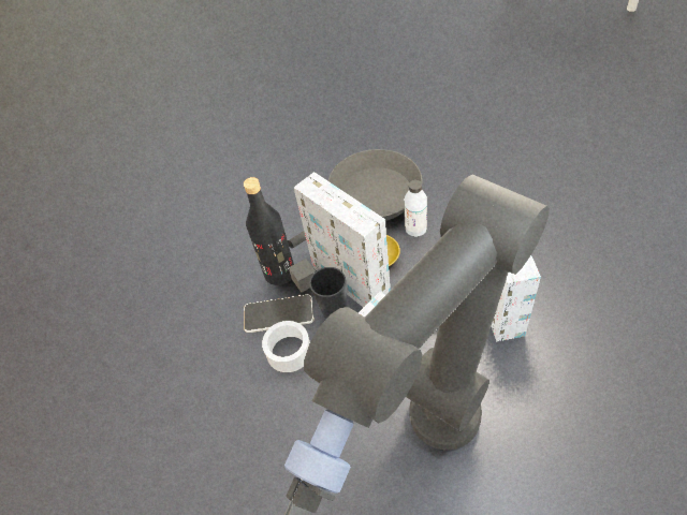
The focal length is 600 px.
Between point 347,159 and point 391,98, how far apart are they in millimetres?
324

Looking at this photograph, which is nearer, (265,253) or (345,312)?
(345,312)

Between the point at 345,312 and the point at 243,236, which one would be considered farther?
the point at 243,236

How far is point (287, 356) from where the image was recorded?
123.1cm

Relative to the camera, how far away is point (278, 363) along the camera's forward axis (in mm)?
1233

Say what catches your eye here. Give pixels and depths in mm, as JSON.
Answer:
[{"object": "box", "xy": [345, 237], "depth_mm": 1175}, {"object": "cup", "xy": [329, 285], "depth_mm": 1318}, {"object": "block", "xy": [302, 274], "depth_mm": 1359}, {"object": "pan", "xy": [374, 182], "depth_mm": 1569}]

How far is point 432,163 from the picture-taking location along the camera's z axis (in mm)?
1595

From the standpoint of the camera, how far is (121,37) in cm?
214.8

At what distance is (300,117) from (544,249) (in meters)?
0.810

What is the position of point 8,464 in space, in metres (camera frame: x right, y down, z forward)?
(-0.670, 0.413, 1.205)

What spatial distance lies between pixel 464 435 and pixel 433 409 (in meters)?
0.114

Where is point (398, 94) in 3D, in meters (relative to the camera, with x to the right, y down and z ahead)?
(0.165, -0.485, 1.786)

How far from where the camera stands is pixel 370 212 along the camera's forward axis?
114.3 cm

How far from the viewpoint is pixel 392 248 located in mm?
1423

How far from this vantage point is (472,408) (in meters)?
1.044

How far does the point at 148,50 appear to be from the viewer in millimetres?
2074

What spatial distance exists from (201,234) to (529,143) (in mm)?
899

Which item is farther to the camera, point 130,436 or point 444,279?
point 130,436
